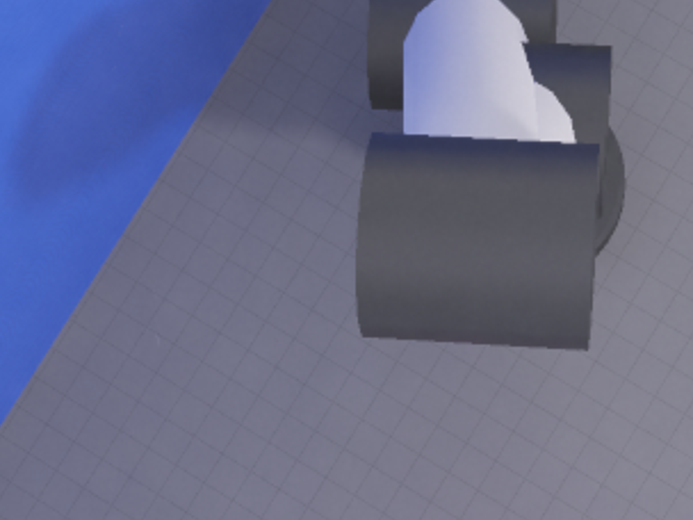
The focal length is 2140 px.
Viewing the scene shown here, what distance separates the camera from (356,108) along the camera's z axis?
5.035 ft

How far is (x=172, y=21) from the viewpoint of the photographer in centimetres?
139.2

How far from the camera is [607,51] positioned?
4.270 feet

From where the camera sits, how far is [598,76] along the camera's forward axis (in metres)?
1.282

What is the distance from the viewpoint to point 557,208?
1.050 metres

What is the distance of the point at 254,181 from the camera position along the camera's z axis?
1.534m
